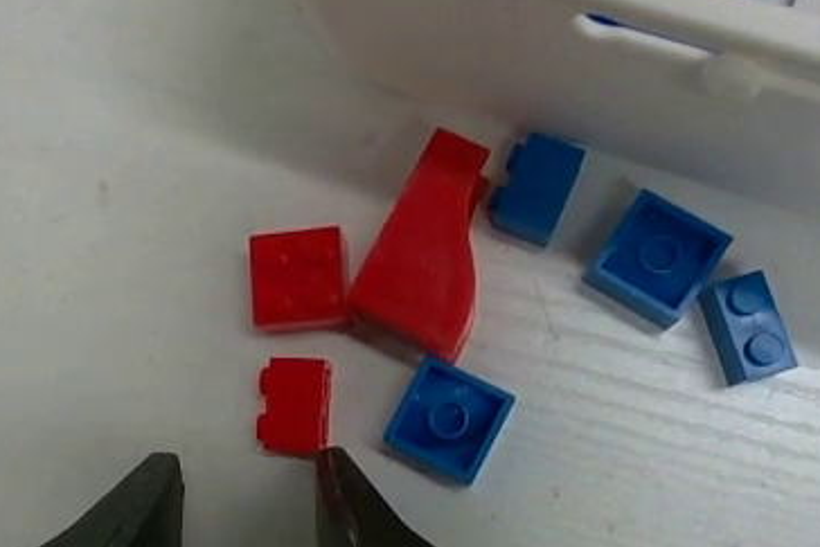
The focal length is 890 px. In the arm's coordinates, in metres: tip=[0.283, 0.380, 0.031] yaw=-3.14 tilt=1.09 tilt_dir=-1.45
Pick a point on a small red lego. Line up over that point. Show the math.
Small red lego: at (291, 426)
Where the gripper would land: (258, 473)
Gap right in the picture ≈ 0.007 m
Gap up in the picture ≈ 0.007 m
Picture right, in the arm's axes = (cos(yaw), sin(yaw)) = (cos(-3.14), sin(-3.14)) = (-1.000, -0.002)
Picture up, in the arm's axes = (-sin(yaw), cos(yaw)) = (0.002, -1.000)
Move = gap right · picture right + gap up · picture up = 0.007 · (-1.000, -0.002) + 0.007 · (0.002, -1.000) = (-0.007, -0.007) m
New position = tip + move = (0.283, 0.380) + (-0.007, -0.007) = (0.276, 0.373) m
Length of the move = √((-0.007)² + (-0.007)²) = 0.010 m
Lined up before the move (within 0.02 m)? 0.010 < 0.02, so yes
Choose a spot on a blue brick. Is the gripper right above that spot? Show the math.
Blue brick: at (451, 415)
Where the gripper would land: (258, 473)
Gap right in the picture ≈ 0.034 m
Gap up in the picture ≈ 0.008 m
Picture right, in the arm's axes = (cos(yaw), sin(yaw)) = (cos(-3.14), sin(-3.14)) = (-1.000, -0.002)
Picture up, in the arm's axes = (-sin(yaw), cos(yaw)) = (0.002, -1.000)
Move = gap right · picture right + gap up · picture up = 0.034 · (-1.000, -0.002) + 0.008 · (0.002, -1.000) = (-0.034, -0.008) m
New position = tip + move = (0.283, 0.380) + (-0.034, -0.008) = (0.249, 0.372) m
Length of the move = √((-0.034)² + (-0.008)²) = 0.035 m
Lined up (within 0.02 m)? 0.035 ≥ 0.02, so no
